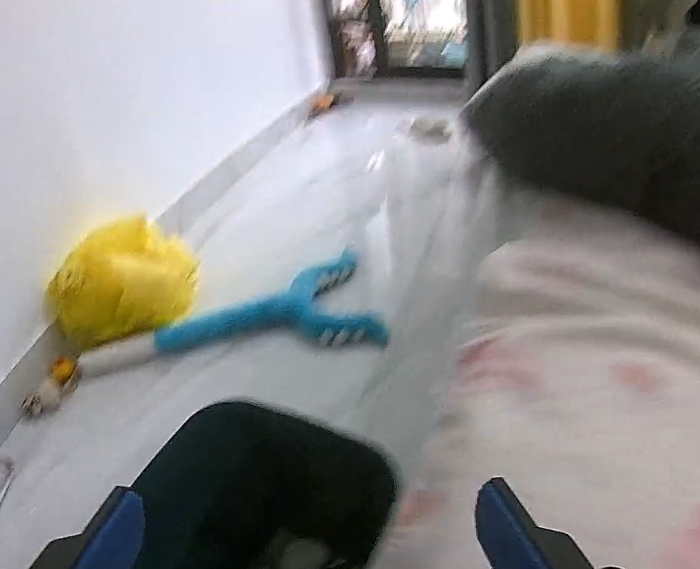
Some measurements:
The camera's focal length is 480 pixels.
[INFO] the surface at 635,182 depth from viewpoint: 0.32 m
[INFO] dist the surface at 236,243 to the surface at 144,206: 0.27 m
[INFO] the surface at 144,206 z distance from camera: 1.16 m
